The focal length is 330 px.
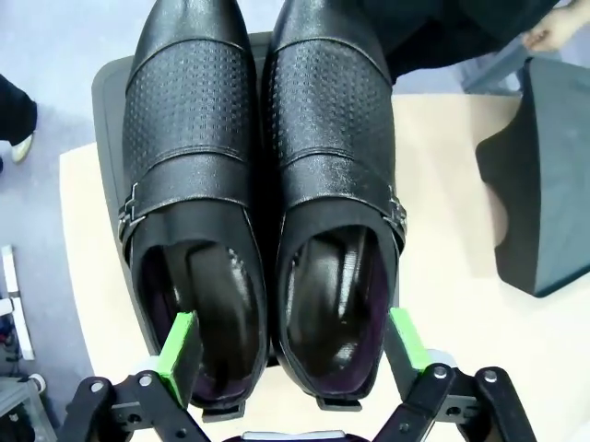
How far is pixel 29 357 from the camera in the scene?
104.7 centimetres

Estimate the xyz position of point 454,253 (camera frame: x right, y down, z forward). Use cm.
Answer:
(17.8, 3.1, 34.5)

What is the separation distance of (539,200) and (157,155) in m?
0.331

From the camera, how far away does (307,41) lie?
0.553 feet

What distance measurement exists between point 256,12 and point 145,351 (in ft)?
4.272

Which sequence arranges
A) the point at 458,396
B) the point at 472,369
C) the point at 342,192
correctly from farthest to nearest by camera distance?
the point at 472,369, the point at 342,192, the point at 458,396

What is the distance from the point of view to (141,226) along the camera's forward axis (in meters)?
0.139

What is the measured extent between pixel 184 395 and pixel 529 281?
1.156 ft

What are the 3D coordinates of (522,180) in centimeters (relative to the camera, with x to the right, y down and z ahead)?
(23.7, -4.7, 29.0)

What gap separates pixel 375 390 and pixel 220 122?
1.030 ft

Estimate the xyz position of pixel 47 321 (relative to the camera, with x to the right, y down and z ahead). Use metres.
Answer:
(-1.038, 0.403, 1.092)

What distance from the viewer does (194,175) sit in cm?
14.3

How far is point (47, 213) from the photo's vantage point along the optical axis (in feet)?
3.648

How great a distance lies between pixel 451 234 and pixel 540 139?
14.5 centimetres

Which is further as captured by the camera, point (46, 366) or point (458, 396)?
point (46, 366)

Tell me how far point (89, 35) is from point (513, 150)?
160.2 cm

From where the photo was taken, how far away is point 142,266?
5.42 inches

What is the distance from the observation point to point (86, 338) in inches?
11.66

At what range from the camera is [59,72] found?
1100mm

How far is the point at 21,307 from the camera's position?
3.495ft

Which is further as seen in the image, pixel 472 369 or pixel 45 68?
pixel 45 68

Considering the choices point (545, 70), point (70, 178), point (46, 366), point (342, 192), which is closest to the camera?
point (342, 192)
